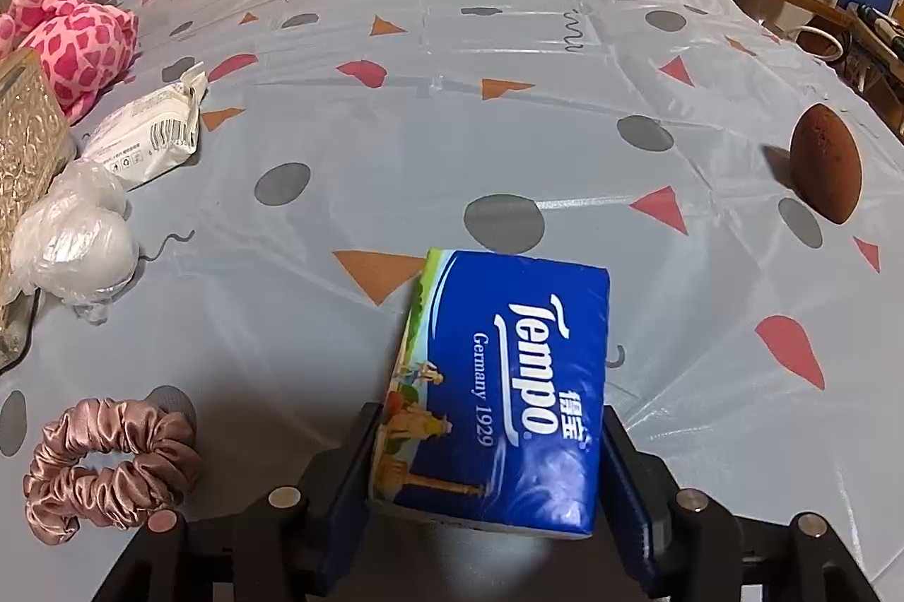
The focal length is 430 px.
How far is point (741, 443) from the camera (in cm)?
11.8
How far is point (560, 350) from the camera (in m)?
0.105
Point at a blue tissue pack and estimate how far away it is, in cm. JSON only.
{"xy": [487, 439], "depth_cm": 9.4}
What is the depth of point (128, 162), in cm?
16.1
